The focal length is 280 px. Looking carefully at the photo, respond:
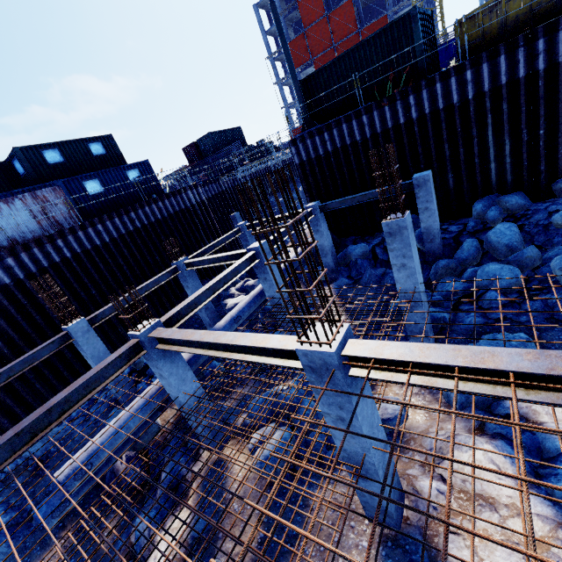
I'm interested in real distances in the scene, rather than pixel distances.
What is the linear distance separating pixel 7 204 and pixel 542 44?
23.0 metres

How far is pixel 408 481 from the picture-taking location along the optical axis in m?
5.51

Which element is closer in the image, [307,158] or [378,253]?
[378,253]

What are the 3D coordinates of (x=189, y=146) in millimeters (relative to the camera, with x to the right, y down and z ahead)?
(-11644, -17104, 35656)

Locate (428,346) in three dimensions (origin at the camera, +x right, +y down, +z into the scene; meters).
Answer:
(1.72, 0.76, 3.27)

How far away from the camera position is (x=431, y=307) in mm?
9906

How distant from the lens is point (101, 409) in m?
11.9

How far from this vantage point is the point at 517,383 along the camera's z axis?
263cm

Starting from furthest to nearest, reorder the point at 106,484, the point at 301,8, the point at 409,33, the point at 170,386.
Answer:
the point at 301,8
the point at 409,33
the point at 106,484
the point at 170,386

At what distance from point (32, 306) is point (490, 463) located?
16758 mm

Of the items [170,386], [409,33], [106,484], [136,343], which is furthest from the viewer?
[409,33]

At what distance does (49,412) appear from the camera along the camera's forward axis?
5383mm

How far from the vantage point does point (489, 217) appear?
1134 cm

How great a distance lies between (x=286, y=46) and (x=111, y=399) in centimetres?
1808

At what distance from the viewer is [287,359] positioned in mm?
4574

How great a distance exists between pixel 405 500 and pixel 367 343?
401cm

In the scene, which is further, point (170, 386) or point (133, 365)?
point (133, 365)

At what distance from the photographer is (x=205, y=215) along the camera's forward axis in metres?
20.4

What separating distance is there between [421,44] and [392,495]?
1542 cm

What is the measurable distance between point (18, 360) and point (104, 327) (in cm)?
609

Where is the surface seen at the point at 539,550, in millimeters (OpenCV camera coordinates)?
(3807, 3962, 4137)

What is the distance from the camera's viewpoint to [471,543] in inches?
120

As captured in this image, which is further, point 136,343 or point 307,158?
point 307,158
